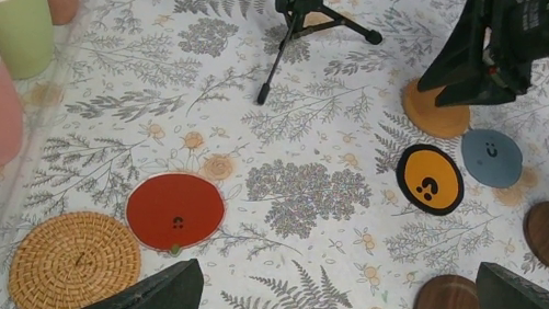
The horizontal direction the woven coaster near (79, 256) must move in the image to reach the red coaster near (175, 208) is right.
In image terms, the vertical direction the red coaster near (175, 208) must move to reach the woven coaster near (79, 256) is down.
